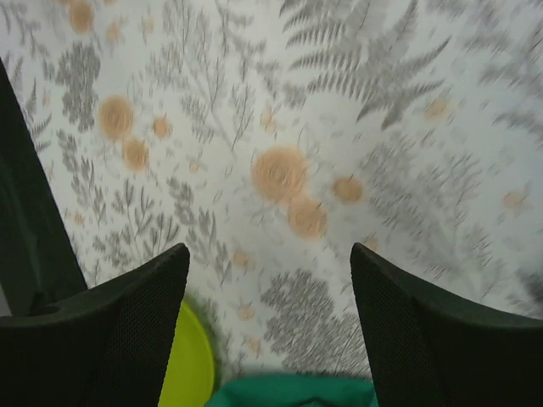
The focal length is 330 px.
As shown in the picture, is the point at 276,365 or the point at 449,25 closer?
the point at 449,25

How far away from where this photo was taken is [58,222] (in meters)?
0.350

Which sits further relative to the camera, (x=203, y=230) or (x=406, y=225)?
(x=203, y=230)

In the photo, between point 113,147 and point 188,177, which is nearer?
point 188,177

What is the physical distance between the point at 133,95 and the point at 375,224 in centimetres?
24.3

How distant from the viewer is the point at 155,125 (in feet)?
0.989

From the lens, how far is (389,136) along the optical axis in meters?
0.239

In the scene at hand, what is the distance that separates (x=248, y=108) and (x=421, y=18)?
13.9cm

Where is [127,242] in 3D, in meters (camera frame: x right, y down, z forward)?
(-0.140, 0.035, 0.322)

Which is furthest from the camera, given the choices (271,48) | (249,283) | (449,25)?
(249,283)

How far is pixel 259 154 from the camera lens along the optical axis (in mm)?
272

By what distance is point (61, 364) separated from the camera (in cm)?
6.0

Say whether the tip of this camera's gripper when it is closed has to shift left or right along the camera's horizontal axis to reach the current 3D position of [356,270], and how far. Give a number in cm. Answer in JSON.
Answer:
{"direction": "right", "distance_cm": 3.7}

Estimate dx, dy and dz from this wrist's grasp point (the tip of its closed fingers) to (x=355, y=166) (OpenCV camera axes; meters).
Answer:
(0.064, -0.049, 0.099)

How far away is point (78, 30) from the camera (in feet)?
1.057

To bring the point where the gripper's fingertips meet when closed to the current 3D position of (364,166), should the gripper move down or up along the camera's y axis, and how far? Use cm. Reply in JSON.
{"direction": "up", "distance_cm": 4.9}

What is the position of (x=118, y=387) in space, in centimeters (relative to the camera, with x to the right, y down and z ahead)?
(-3.8, 4.5, 8.2)

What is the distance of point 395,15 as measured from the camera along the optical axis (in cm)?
23.1

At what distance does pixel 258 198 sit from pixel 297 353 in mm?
131

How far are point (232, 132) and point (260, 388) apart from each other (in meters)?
0.210

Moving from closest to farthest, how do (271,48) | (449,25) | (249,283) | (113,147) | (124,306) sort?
(124,306)
(449,25)
(271,48)
(249,283)
(113,147)

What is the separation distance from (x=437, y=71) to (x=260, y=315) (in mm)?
228

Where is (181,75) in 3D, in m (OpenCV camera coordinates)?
(-0.078, -0.115, 0.289)

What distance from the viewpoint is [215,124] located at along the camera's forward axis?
282mm

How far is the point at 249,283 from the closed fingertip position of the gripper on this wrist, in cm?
14.2

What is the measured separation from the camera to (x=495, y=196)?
22.0 cm

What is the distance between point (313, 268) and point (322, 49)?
168 millimetres
